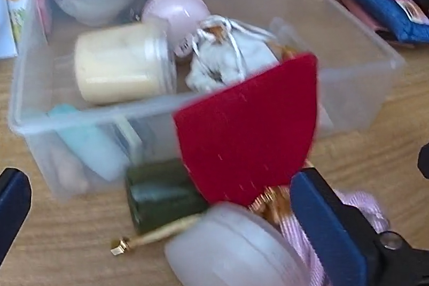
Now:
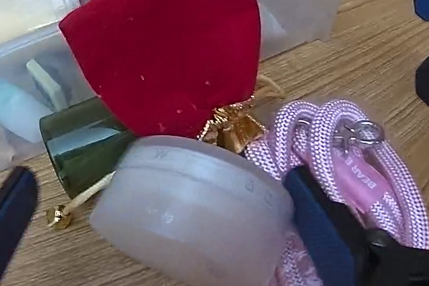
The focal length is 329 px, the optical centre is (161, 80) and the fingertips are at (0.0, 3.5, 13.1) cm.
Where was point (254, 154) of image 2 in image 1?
[287, 228]
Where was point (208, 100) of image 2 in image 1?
[263, 181]
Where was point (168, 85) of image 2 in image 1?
[237, 167]
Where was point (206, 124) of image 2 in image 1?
[257, 198]
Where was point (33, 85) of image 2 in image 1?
[114, 132]
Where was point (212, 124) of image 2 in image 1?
[262, 199]
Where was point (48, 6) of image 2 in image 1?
[141, 62]
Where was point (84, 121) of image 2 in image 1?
[162, 178]
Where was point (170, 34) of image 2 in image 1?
[250, 132]
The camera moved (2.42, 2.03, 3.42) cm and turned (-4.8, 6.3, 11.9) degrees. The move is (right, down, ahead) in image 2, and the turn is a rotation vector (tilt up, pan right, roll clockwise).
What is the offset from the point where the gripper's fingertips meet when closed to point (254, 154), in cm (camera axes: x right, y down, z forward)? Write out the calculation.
Match in image 1: (287, 228)
Lens distortion: too large to triangulate
Depth by eye ≈ 13.7 cm
Right of the camera ≈ 4.1 cm
Down from the camera ≈ 3.2 cm
Offset = (right, down, depth) - fingertips = (4.1, 3.2, 13.7) - (0.0, 3.5, 13.1) = (4.1, -0.3, 0.6) cm
Is that point where the fingertips would close? maybe
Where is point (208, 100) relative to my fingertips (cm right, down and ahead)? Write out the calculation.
Match in image 1: (263, 181)
Lens distortion: too large to triangulate
Depth by eye ≈ 13.0 cm
Right of the camera = (x - centre x) · depth / focal length = (208 - 161) · 13.0 / 329 = 1.9 cm
Down from the camera = (y - centre y) · depth / focal length = (100 - 80) · 13.0 / 329 = 0.8 cm
Offset = (right, down, depth) - fingertips = (1.9, 0.8, 13.0) - (0.0, 3.5, 13.1) = (1.9, -2.7, -0.1) cm
Is that point where the fingertips would close? no
